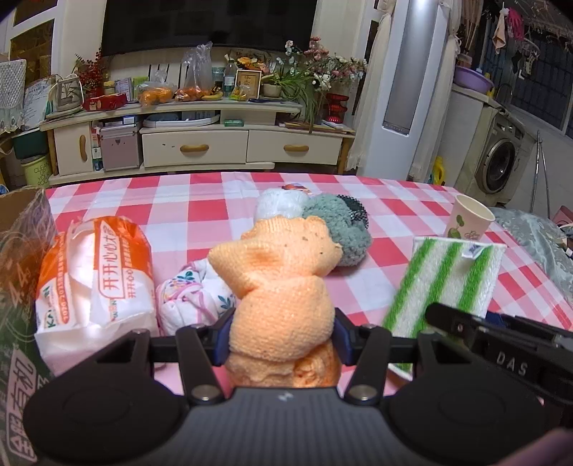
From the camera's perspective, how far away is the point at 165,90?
95.8cm

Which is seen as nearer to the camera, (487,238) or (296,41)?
(487,238)

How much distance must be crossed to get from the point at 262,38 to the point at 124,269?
1.465 meters

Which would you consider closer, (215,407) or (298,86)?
(215,407)

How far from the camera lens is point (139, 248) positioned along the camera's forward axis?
182 millimetres

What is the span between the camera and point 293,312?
0.322 ft

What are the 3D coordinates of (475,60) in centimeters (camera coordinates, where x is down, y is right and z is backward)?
(-143.3, 143.3, -122.1)

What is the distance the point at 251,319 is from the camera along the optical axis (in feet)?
0.322

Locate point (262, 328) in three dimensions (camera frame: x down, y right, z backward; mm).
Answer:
(28, -8, -95)

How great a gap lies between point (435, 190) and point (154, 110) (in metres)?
1.133

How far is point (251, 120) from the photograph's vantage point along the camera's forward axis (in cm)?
118.6

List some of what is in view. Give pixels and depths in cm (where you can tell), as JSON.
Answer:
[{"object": "orange-printed tissue pack", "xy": [97, 280], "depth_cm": 13.5}, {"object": "orange knitted cloth", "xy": [283, 287], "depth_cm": 10.5}, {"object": "cardboard box", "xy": [18, 269]}]

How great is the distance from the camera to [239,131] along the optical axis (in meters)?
1.152

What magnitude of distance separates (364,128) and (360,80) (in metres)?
0.312

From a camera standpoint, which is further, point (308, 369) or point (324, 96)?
point (324, 96)

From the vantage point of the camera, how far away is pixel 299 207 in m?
0.251

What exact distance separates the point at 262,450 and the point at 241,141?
129.2cm

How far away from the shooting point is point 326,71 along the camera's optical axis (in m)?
1.217
